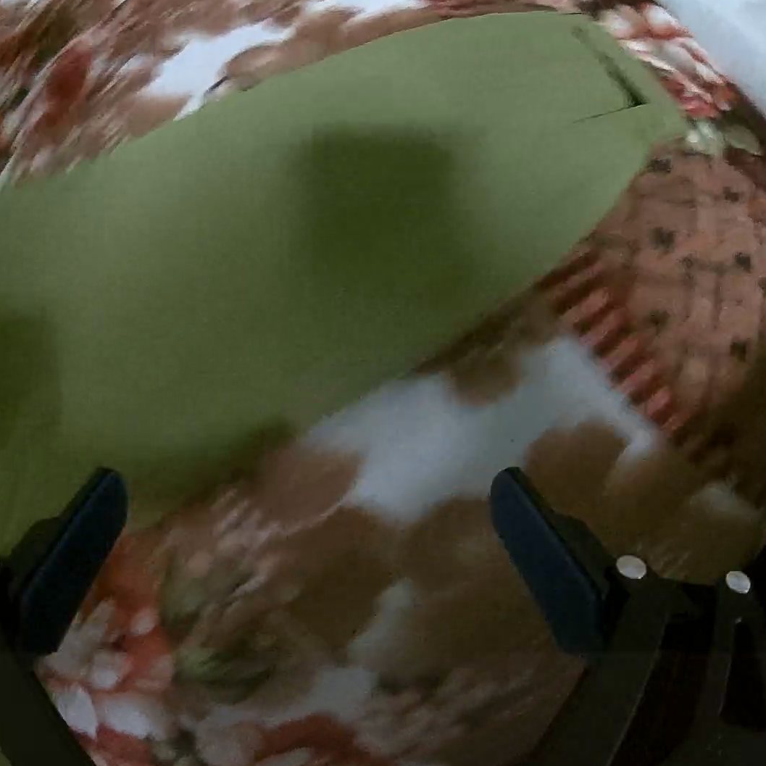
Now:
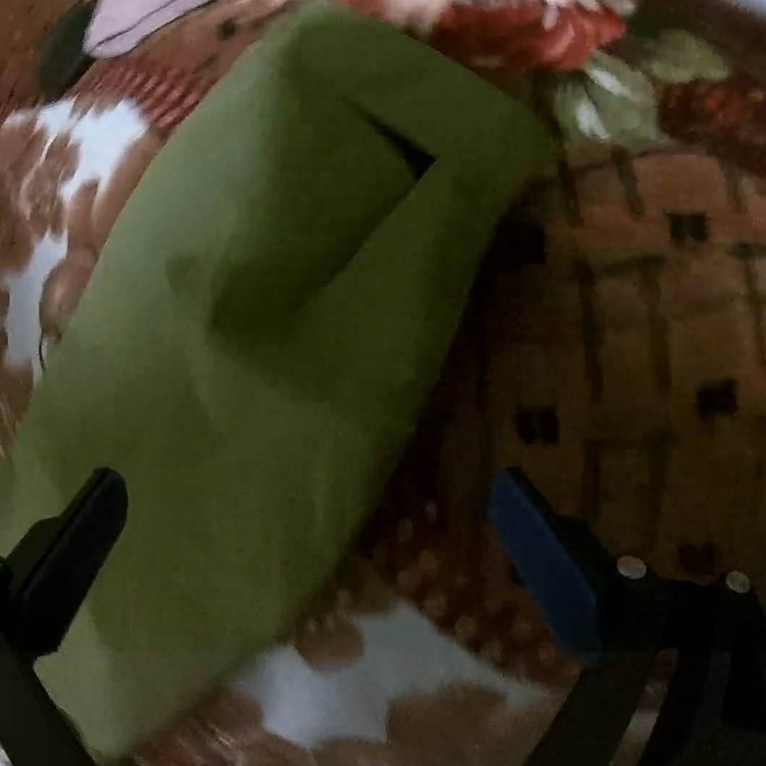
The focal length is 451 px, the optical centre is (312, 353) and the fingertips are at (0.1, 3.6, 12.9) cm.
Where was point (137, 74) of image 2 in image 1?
out of view
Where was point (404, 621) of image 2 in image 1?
[562, 350]
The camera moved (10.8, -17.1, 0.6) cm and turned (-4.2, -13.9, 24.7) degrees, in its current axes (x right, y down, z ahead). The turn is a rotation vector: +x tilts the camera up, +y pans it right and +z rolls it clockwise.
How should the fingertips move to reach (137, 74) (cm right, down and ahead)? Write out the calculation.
In image 1: out of view, so can't triangulate
Depth ≈ 21.5 cm
Right of the camera ≈ -10.4 cm
Down from the camera ≈ -16.6 cm
From the fingertips = (right, down, depth) − fingertips = (-10.4, -16.6, 21.5) − (0.1, 3.6, 12.9) = (-10.5, -20.2, 8.6) cm
Is that point where the fingertips would close? no
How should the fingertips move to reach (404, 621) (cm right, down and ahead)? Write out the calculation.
In image 1: (562, 350)
Lens distortion: too large to triangulate
Depth ≈ 14.5 cm
Right of the camera ≈ 3.5 cm
Down from the camera ≈ 10.1 cm
From the fingertips = (right, down, depth) − fingertips = (3.5, 10.1, 14.5) − (0.1, 3.6, 12.9) = (3.4, 6.5, 1.6) cm
Is that point where the fingertips would close? no
